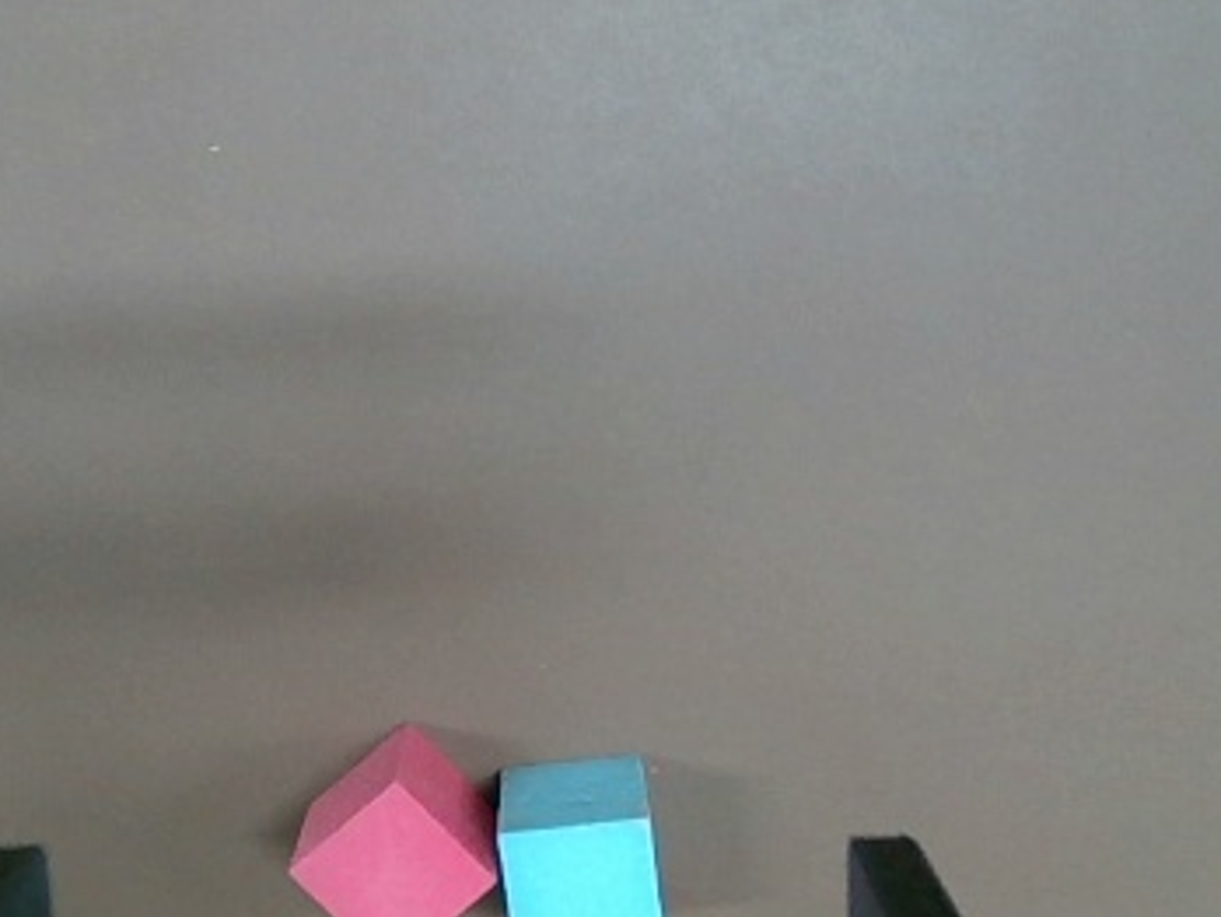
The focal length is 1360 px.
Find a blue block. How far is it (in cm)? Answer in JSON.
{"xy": [579, 852], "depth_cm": 53.9}
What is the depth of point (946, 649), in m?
0.582
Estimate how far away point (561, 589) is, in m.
0.577
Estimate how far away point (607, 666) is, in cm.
58.2
